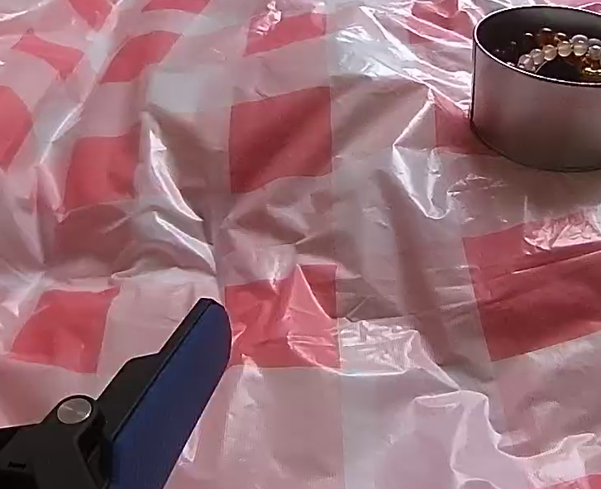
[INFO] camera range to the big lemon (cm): Not in this picture
